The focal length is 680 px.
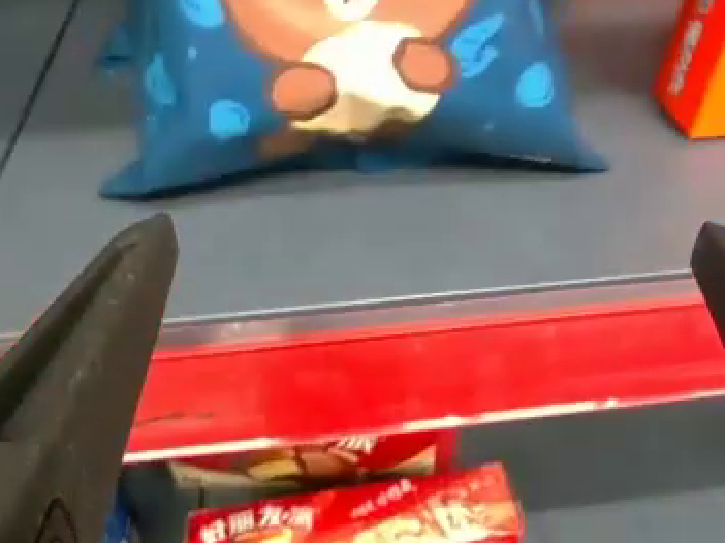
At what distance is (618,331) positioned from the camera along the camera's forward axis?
23.8 cm

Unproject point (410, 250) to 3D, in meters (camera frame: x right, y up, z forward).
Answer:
(0.018, 0.008, 0.256)

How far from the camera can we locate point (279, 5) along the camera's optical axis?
0.22 m

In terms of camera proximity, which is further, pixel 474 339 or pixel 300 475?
pixel 300 475

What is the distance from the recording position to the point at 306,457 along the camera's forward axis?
0.59 m

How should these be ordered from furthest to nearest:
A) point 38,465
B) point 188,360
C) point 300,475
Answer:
point 300,475
point 188,360
point 38,465

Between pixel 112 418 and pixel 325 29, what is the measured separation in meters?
0.17

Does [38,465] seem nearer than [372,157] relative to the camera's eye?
Yes

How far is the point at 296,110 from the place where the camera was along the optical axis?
0.24 meters

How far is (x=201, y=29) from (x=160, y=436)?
0.14 m

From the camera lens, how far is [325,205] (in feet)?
0.90

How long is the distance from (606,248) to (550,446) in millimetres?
447

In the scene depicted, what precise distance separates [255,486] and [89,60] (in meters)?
0.40

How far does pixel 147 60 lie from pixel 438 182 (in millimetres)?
123

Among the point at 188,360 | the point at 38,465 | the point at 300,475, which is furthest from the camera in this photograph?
the point at 300,475

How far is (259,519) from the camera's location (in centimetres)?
50.6

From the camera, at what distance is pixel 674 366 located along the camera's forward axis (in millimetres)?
247

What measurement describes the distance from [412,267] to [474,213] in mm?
40

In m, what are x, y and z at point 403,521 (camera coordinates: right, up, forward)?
(0.031, -0.185, 0.502)

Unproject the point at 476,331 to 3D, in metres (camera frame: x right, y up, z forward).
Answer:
(0.039, -0.021, 0.233)

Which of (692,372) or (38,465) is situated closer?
(38,465)

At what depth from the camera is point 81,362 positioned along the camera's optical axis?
0.290ft

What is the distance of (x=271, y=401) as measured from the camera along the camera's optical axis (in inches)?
9.45
